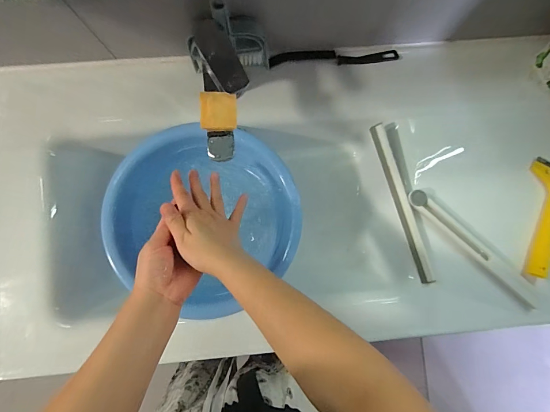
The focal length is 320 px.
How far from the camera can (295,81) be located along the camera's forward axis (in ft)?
1.85

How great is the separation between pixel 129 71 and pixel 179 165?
0.18 meters

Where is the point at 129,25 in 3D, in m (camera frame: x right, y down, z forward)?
(-0.258, -0.322, 0.582)

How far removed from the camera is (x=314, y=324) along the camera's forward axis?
33.6cm

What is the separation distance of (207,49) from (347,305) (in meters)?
0.50

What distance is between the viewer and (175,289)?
0.40 meters

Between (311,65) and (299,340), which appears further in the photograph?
(311,65)

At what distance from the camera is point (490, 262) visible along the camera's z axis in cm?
53.1

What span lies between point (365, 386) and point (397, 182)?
347 millimetres

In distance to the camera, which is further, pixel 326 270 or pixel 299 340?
pixel 326 270

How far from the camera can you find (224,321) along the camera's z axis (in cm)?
53.5

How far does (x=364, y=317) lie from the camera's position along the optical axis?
59.7cm

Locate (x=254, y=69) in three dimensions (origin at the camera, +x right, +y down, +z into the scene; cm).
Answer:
(-3.3, -23.1, 54.7)

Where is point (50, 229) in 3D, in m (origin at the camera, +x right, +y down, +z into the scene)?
(-0.379, 0.040, 0.558)

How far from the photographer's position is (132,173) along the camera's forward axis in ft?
1.81

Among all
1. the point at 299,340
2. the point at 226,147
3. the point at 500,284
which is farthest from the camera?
the point at 500,284

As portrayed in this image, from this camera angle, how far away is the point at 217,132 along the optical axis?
429 mm

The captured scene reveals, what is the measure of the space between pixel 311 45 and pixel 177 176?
1.043ft

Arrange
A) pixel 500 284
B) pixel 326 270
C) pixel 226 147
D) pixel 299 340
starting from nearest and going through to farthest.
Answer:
pixel 299 340, pixel 226 147, pixel 500 284, pixel 326 270

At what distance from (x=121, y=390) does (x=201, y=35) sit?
0.41 m

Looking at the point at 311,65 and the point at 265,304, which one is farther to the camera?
the point at 311,65

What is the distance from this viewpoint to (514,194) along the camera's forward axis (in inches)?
22.83

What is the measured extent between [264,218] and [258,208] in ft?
0.08
